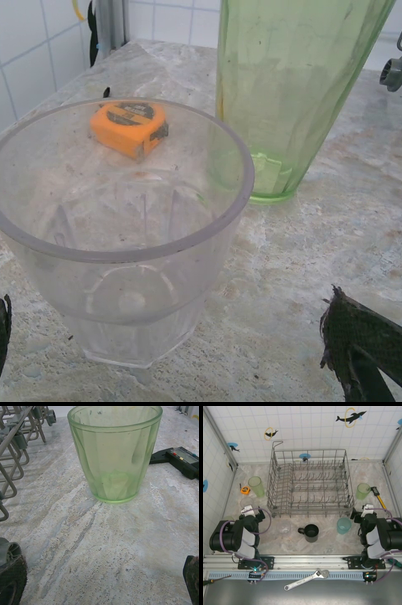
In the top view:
**Can you tell whether the orange tape measure at (130, 127) is broader than 1.4 cm?**
Yep.

**Depth reading at the orange tape measure at (130, 127)? Measure in centimeters.**
14.0

